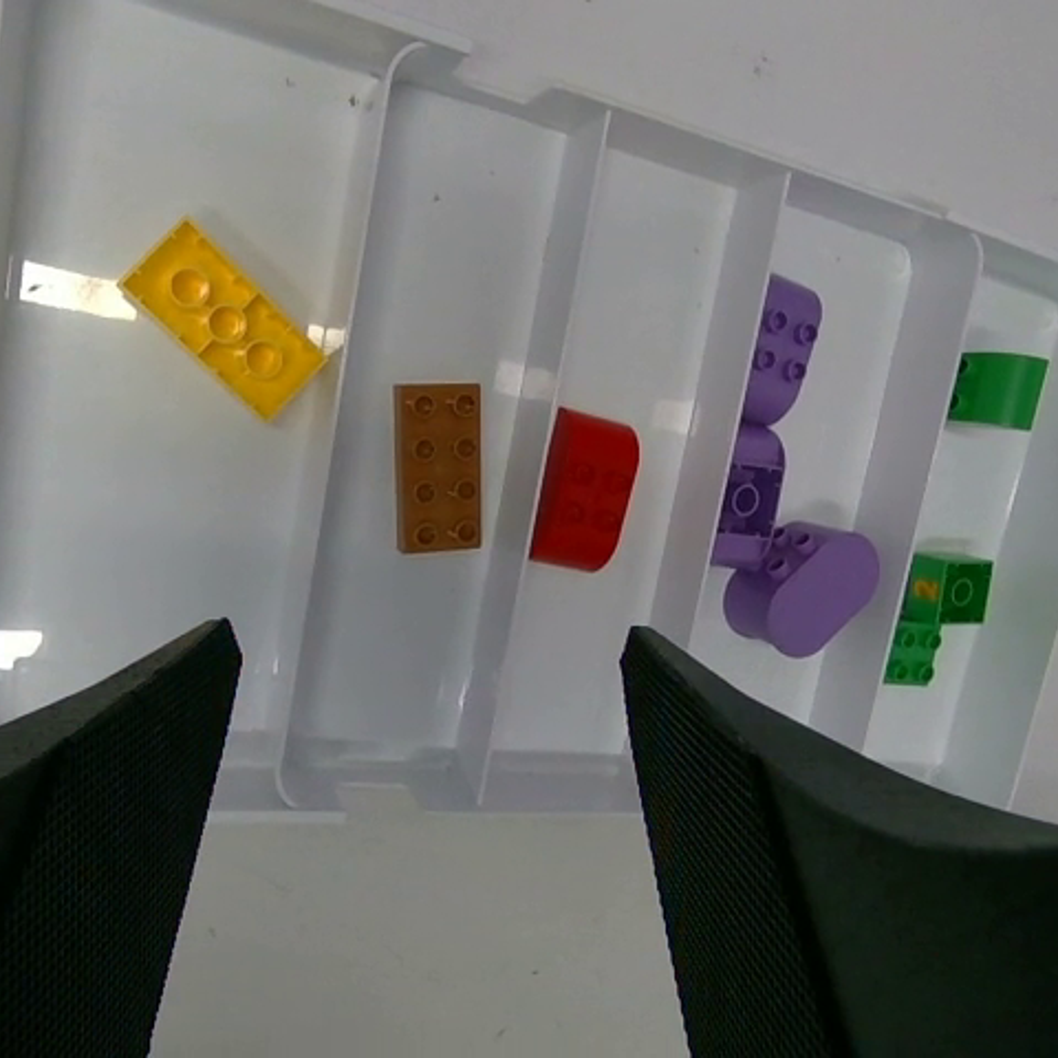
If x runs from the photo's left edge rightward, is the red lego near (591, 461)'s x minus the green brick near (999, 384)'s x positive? No
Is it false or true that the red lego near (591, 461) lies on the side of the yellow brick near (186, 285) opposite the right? False
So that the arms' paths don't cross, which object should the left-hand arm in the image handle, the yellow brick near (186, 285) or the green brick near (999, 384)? The yellow brick
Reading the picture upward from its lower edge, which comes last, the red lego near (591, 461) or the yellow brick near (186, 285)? The yellow brick
